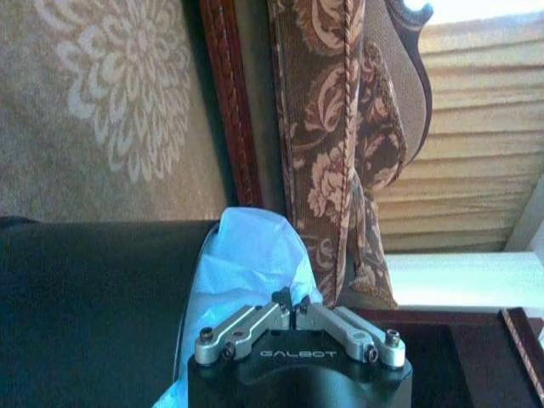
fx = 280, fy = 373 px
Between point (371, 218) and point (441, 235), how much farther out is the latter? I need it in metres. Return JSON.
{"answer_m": 1.34}
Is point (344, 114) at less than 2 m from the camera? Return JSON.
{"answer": true}
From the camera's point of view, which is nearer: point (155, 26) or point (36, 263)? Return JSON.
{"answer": "point (36, 263)"}
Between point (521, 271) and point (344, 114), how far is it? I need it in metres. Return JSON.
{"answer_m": 2.69}
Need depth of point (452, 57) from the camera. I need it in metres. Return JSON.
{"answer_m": 2.05}
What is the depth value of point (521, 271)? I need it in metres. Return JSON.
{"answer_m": 2.42}
